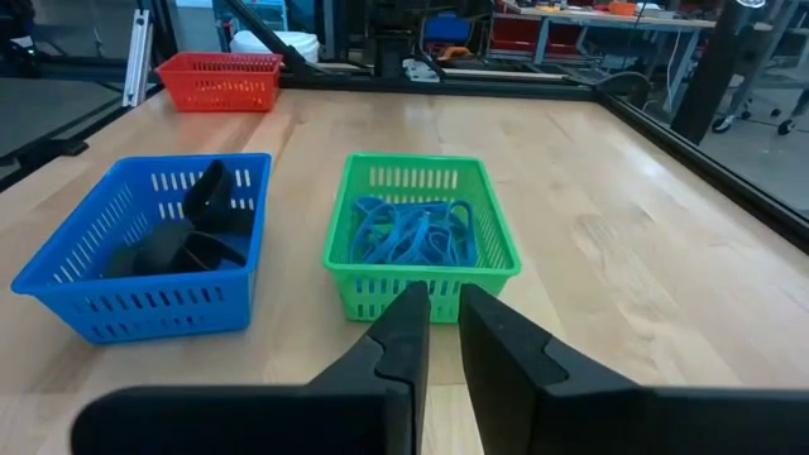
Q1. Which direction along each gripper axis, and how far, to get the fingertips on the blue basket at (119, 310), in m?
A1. Travel 0.165 m to the left, 0.063 m down and 0.092 m forward.

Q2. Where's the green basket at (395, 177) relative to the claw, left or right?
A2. Hmm, left.

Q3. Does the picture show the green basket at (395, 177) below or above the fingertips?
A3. The green basket at (395, 177) appears above the fingertips in the picture.

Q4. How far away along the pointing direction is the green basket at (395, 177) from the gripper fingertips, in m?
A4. 0.246 m.

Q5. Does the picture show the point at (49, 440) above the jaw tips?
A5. No.

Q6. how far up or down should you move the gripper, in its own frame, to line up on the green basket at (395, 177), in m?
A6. The TCP, moving up or down in the gripper's own frame to center on the green basket at (395, 177), needs to go 0.028 m down.

